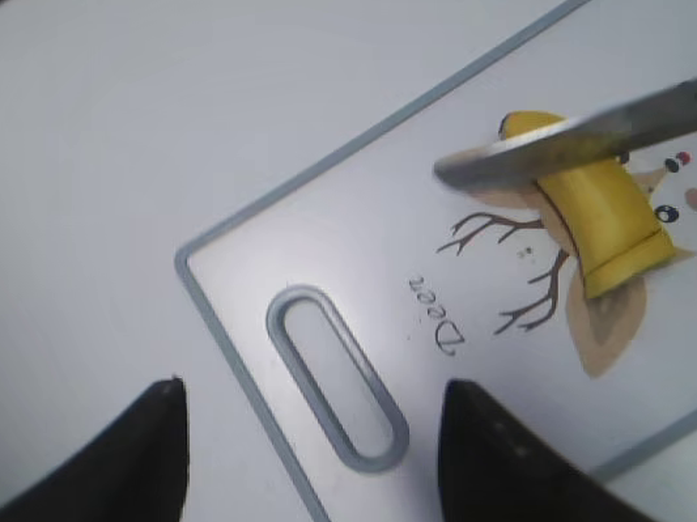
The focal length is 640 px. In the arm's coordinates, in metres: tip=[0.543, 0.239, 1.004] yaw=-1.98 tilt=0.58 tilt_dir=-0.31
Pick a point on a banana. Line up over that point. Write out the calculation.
Banana: at (617, 234)
Going straight down, the gripper lands at: (334, 411)
Error right in the image: about 0.136 m
Error up in the image: about 0.085 m
Image right, in the arm's axes = (cos(yaw), sin(yaw)) = (cos(-1.98), sin(-1.98)) = (-0.398, -0.917)
Image up, in the arm's axes = (-sin(yaw), cos(yaw)) = (0.917, -0.398)
Move = error right * image right + error up * image up = 0.136 * (-0.398, -0.917) + 0.085 * (0.917, -0.398) = (0.024, -0.159) m
New position = tip + move = (0.543, 0.239) + (0.024, -0.159) = (0.567, 0.080) m
Length of the move = sqrt(0.024^2 + (-0.159)^2) = 0.161 m
Lined up already (within 0.02 m)? 0.161 >= 0.02, so no
